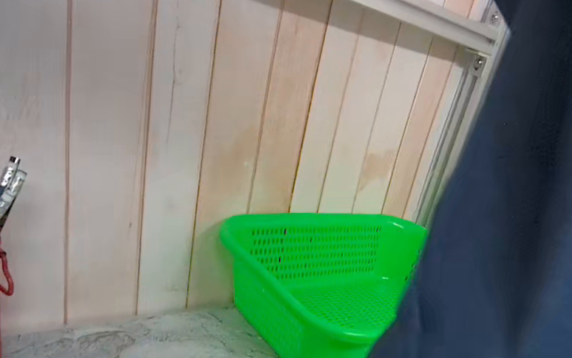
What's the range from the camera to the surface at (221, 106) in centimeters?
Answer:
59.8
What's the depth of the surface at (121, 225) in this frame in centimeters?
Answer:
56.6
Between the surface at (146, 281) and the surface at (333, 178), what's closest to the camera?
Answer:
surface at (146, 281)
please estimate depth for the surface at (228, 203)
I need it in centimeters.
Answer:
63.8
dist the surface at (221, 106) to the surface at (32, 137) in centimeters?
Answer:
19.2
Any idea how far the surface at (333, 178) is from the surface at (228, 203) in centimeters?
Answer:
16.8
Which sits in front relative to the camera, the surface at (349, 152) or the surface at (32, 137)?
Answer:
surface at (32, 137)
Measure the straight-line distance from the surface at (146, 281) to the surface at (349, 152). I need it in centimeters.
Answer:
32.2
